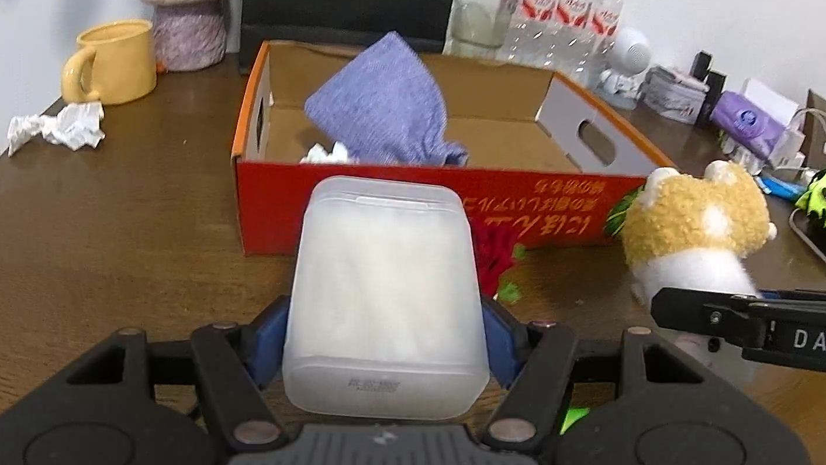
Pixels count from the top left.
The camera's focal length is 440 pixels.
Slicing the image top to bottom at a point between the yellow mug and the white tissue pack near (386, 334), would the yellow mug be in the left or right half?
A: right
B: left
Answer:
B
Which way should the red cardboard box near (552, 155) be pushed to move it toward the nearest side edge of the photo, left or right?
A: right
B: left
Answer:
A
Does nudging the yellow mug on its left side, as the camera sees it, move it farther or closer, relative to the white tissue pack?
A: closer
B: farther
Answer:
A
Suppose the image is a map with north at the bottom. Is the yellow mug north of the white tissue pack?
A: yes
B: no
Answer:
B
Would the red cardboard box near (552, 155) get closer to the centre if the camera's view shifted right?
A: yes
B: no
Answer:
A
